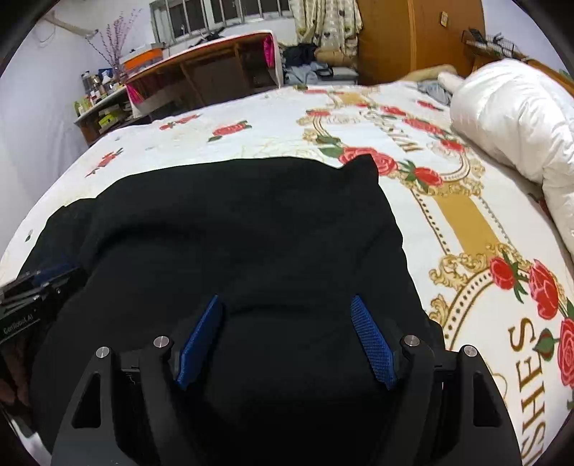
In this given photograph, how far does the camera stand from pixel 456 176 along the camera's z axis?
0.910 ft

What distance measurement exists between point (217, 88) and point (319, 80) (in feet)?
2.265

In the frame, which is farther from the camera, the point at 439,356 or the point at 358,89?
the point at 358,89

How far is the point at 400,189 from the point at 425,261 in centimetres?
11.7

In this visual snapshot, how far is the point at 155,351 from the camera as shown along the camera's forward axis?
0.201 ft

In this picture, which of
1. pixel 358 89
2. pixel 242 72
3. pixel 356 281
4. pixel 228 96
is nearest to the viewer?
pixel 356 281

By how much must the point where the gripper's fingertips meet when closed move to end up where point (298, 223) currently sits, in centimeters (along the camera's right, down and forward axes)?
(0.8, -4.8, 2.2)

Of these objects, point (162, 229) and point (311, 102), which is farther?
point (311, 102)

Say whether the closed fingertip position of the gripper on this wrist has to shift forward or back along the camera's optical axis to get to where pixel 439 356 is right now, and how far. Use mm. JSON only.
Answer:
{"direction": "back", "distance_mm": 68}

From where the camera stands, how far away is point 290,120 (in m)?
0.478

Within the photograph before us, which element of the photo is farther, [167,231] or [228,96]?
[228,96]

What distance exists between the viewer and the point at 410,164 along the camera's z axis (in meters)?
0.302

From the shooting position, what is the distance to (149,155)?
1.534 feet

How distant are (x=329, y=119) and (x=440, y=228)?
0.380m

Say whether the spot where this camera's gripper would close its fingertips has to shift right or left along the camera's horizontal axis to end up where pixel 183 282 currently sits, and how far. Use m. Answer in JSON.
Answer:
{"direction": "left", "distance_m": 0.066}

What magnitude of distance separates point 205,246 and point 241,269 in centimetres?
3.1

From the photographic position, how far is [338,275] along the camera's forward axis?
0.132 metres

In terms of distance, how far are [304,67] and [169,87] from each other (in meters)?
0.887

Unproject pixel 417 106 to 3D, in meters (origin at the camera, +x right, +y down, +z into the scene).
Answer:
(0.459, -0.468, 0.558)

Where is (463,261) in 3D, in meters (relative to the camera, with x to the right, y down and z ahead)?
(0.194, 0.022, 0.182)

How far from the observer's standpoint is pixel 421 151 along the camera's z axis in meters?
0.333

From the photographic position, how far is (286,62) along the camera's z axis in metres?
1.031

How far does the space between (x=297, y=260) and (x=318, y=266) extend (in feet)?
0.044

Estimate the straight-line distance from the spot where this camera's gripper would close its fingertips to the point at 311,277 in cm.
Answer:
2.1

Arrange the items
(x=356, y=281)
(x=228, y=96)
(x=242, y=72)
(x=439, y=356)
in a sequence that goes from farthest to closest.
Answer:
(x=228, y=96)
(x=242, y=72)
(x=356, y=281)
(x=439, y=356)

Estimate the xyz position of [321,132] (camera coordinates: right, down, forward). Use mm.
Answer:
(72, -219, 405)

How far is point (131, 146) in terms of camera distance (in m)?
0.579
